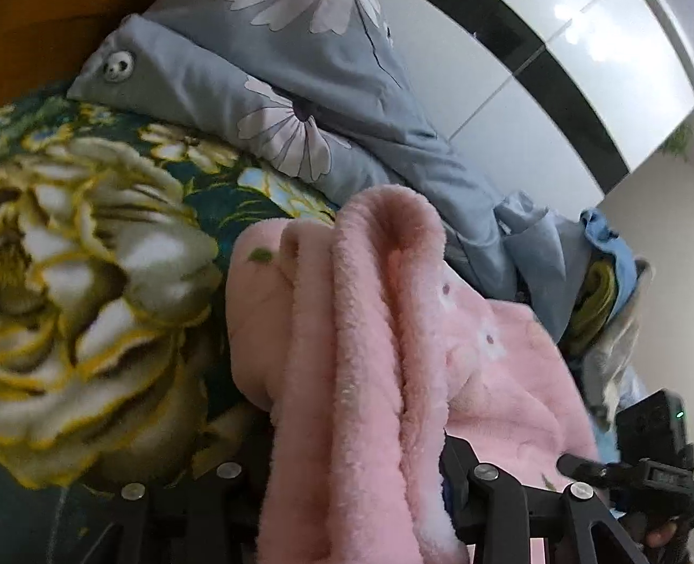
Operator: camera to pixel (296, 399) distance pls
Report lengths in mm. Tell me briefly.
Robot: Along the camera's viewing axis, pixel (296, 399) is 80 millimeters out.
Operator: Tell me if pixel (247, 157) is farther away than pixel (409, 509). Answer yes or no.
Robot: Yes
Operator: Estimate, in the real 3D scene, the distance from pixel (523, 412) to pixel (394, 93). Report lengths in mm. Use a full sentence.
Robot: The real-world distance between pixel (523, 412) and pixel (394, 93) is approximately 316 millimeters.
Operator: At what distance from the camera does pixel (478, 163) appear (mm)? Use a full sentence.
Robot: From the look of it, pixel (478, 163) is 1636 millimeters from the camera.
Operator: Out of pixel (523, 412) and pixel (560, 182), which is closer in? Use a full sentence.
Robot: Weighing pixel (523, 412) against pixel (560, 182) for camera distance, the nearer is pixel (523, 412).
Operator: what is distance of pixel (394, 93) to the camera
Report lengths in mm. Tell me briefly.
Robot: The camera's distance to pixel (394, 93) comes out to 307 millimeters.
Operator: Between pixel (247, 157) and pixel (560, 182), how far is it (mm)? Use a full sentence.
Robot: A straight line from pixel (560, 182) to pixel (247, 157) would be 1986 millimeters long.
